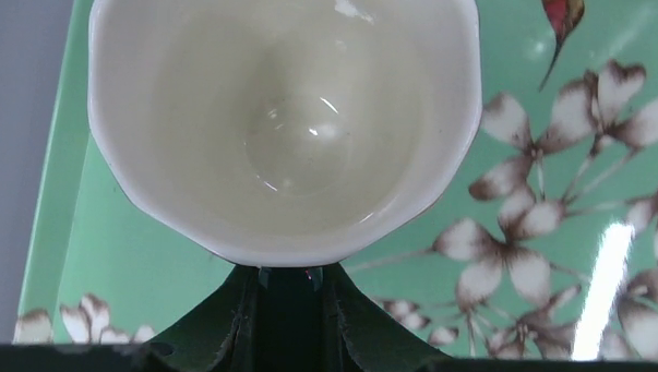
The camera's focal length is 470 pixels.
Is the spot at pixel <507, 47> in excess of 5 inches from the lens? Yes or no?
yes
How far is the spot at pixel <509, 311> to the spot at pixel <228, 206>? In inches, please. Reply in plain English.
Between the spot at pixel <509, 311> and the spot at pixel <228, 206>, the distance is 5.2 inches.
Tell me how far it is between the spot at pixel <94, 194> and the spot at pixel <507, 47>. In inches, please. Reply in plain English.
A straight line from the spot at pixel <94, 194> to the spot at pixel <507, 47> would be 8.3 inches long.
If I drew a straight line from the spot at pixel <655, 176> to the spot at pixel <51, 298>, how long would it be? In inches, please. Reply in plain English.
The estimated distance from the spot at pixel <51, 298> to the spot at pixel <655, 176> is 11.4 inches.
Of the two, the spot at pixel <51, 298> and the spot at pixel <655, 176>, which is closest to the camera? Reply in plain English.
When the spot at pixel <51, 298> and the spot at pixel <655, 176> are compared by distance to the camera, the closer is the spot at pixel <655, 176>.
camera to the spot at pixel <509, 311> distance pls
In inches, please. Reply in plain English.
In camera coordinates, the spot at pixel <509, 311> has a depth of 7.8 inches.
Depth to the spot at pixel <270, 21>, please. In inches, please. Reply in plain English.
The spot at pixel <270, 21> appears at a camera distance of 4.9 inches.
